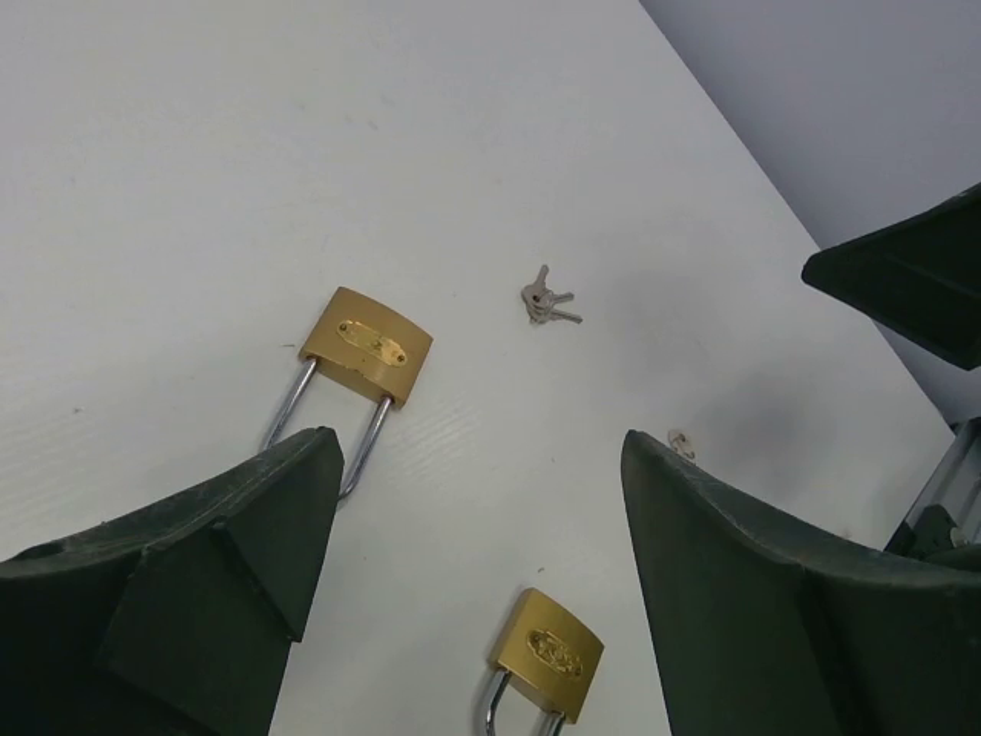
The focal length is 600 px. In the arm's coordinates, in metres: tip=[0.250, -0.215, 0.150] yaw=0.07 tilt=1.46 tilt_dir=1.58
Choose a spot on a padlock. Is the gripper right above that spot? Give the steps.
Padlock: at (546, 652)
Where the gripper would land: (325, 565)
Gap right in the picture ≈ 0.101 m
Gap up in the picture ≈ -0.029 m
Picture right, in the arm's axes = (cos(yaw), sin(yaw)) = (cos(0.07), sin(0.07)) = (0.998, 0.070)
Picture up, in the arm's axes = (-sin(yaw), cos(yaw)) = (-0.070, 0.998)
Move = gap right × picture right + gap up × picture up = 0.101 × (0.998, 0.070) + (-0.029) × (-0.070, 0.998) = (0.103, -0.022) m
New position = tip + move = (0.250, -0.215) + (0.103, -0.022) = (0.353, -0.237) m
Length of the move = √(0.103² + (-0.022)²) = 0.105 m
Lined up (within 0.02 m)? 0.105 ≥ 0.02, so no
